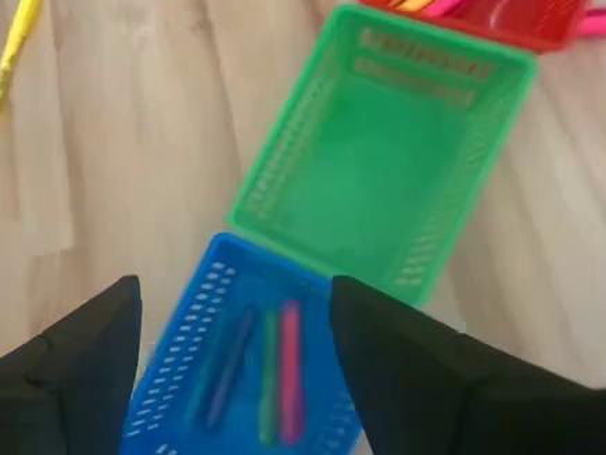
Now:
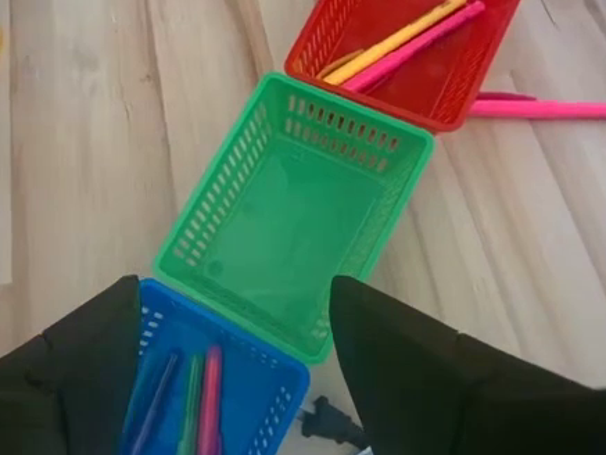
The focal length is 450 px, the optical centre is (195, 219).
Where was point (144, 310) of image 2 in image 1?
[219, 265]
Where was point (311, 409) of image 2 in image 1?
hidden
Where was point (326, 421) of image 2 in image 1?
hidden
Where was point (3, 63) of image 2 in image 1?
[46, 22]
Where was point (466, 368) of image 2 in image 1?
on the gripper
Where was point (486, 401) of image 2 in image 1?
on the gripper
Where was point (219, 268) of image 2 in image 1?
[291, 220]
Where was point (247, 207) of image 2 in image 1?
[317, 155]
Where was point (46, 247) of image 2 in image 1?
[107, 209]
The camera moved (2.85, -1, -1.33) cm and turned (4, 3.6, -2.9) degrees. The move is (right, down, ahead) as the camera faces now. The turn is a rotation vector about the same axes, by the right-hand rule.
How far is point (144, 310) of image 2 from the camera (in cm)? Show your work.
Same point in image 1: (219, 265)
Lens distortion: small
Corrected for the turn = (219, 265) rotated by (-4, -3.6, 2.9) degrees = (188, 297)
Disparity in x = 188 − 144 = 44 px
Pixels from centre = 188 − 195 = -7 px
Depth = (focal length × move right − pixels from centre × move ahead) ÷ disparity = (450 × 2.85 − (-7) × (-1.33)) ÷ 44 = (1282.5 − 9.31) ÷ 44 = 1273.19 ÷ 44 = 28.9 cm
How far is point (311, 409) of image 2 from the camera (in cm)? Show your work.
Same point in image 1: hidden, so can't triangulate
Depth ≈ 28.4 cm
